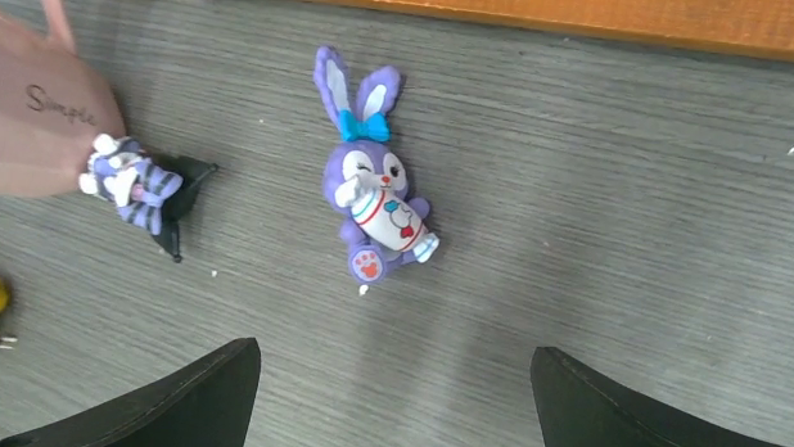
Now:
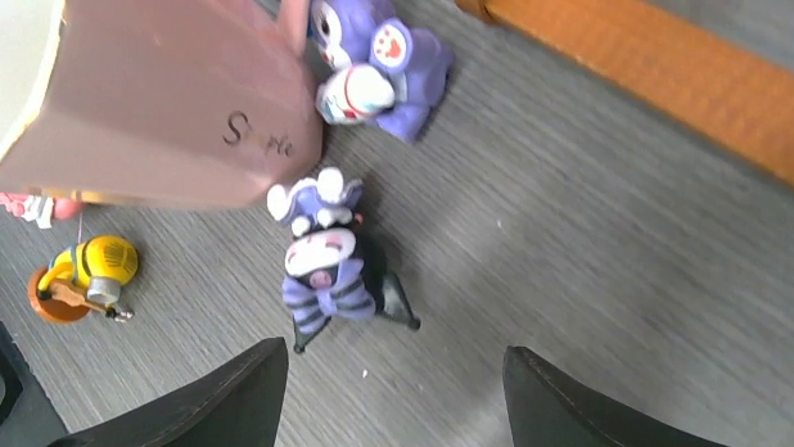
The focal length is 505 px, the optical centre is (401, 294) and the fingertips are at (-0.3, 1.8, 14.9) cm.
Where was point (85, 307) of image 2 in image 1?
out of view
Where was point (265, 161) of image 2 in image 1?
[72, 127]
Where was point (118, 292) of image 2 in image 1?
out of view
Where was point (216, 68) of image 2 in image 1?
[2, 54]
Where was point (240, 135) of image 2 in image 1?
[43, 104]
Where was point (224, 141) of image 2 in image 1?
[30, 108]
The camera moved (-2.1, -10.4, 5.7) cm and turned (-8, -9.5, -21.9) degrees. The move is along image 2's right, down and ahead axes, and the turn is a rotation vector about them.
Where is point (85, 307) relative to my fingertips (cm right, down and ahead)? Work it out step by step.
Same point in image 1: out of view, so can't triangulate
Estimated depth ≈ 27.0 cm
Right of the camera ≈ -17.1 cm
Down from the camera ≈ 0.7 cm
From the fingertips = (right, down, depth) - fingertips = (-17.1, 0.7, 27.0) - (-0.3, 1.8, 14.9) = (-16.8, -1.1, 12.1) cm
Would the fingertips close on that exact spot? no
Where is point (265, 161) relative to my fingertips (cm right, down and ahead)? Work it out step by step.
Same point in image 1: (72, 127)
Lens distortion: small
Corrected for the turn = (72, 127) rotated by (8, 9.5, 21.9) degrees = (256, -34)
Parallax in y = -34 - 161 = -195 px
Pixels from centre = -34 - 294 = -328 px
Depth = (focal length · move down - pixels from centre · move ahead) / parallax = (505 · (-10.4) - (-328) · 5.7) / (-195) = (-5252 - (-1869.6)) / (-195) = -3382.4 / (-195) = 17.3 cm
Right of the camera = (x - centre x) · depth / focal length = (265 - 401) · 17.3 / 505 = -4.7 cm
Down from the camera = (y - centre y) · depth / focal length = (161 - 294) · 17.3 / 505 = -4.6 cm
From the fingertips = (right, down, depth) - fingertips = (-4.7, -4.6, 17.3) - (-0.3, 1.8, 14.9) = (-4.4, -6.4, 2.4) cm
Would the fingertips close on that exact spot? no
